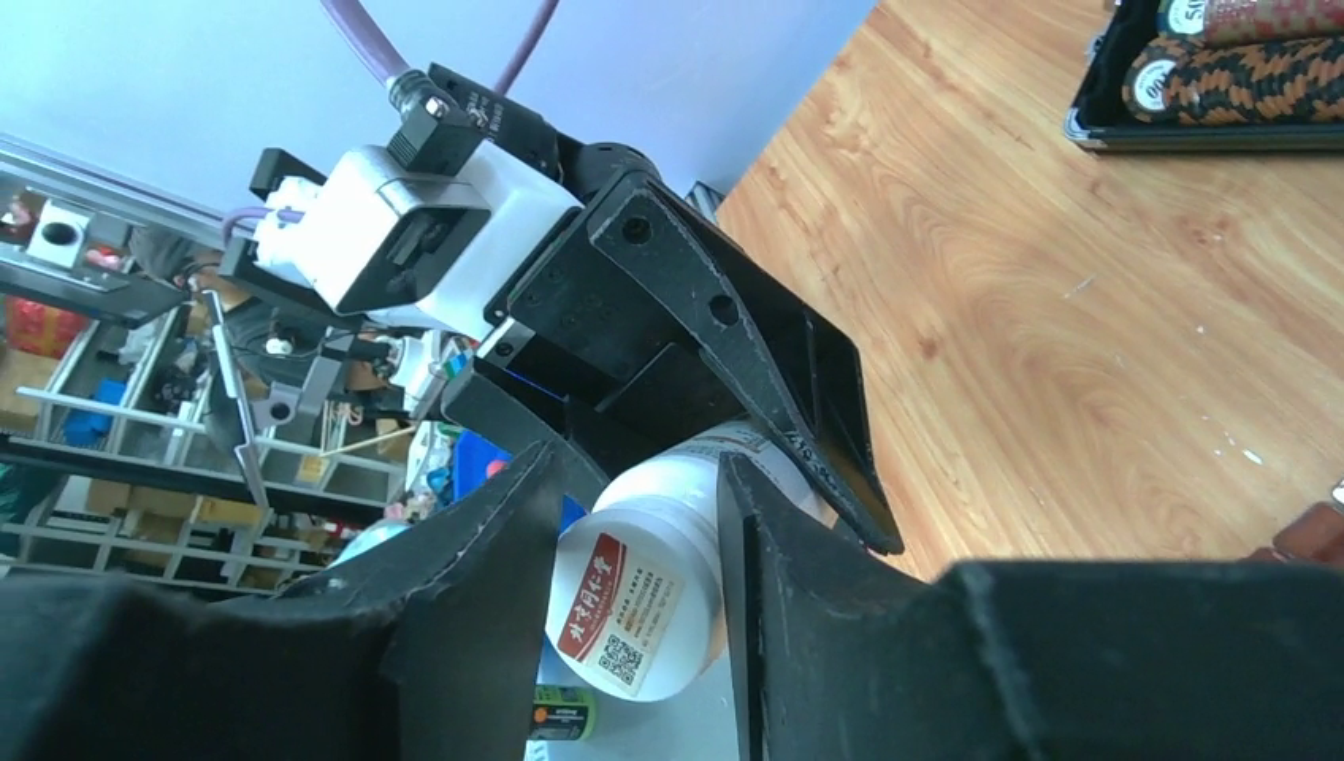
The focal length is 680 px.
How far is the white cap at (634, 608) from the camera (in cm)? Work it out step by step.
Physical size ≈ 4.2 cm
Endpoints: (634, 497), (634, 701)
Apparent size = 701 − 497 = 204 px
Distance = focal length × physical size / apparent size = 680 × 4.2 / 204 = 14.0 cm
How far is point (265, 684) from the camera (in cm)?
5.1
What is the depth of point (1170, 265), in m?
0.372
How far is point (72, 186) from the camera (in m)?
0.667
